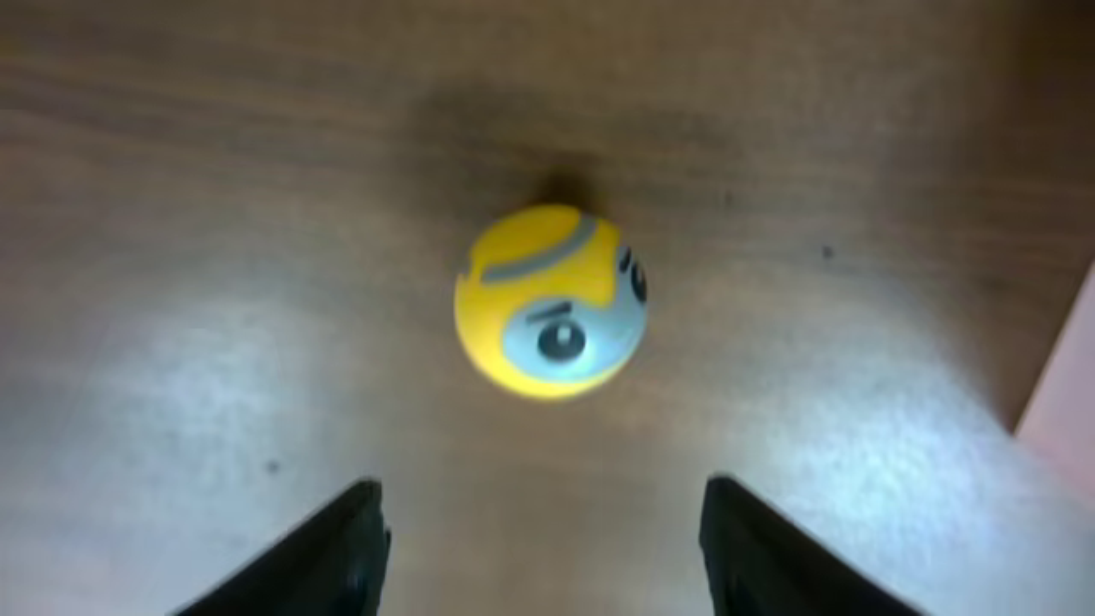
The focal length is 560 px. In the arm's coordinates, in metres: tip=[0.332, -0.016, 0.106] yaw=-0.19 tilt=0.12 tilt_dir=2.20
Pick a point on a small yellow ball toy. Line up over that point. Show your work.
Small yellow ball toy: pixel (553, 279)
Spot straight below the gripper: (565, 357)
Error right in the picture ≈ -0.004 m
Error up in the picture ≈ 0.020 m
Picture right, in the arm's axes = (cos(yaw), sin(yaw)) = (cos(-0.19), sin(-0.19)) = (0.982, -0.189)
Picture up, in the arm's axes = (-sin(yaw), cos(yaw)) = (0.189, 0.982)
Move = error right * picture right + error up * picture up = -0.004 * (0.982, -0.189) + 0.020 * (0.189, 0.982) = (0.000, 0.020) m
Target = tip + move = (0.332, -0.016) + (0.000, 0.020) = (0.332, 0.004) m
Length of the move = sqrt(0.000^2 + 0.020^2) = 0.02000 m
Lined up already (within 0.02 m)? 0.02000 >= 0.02, so no
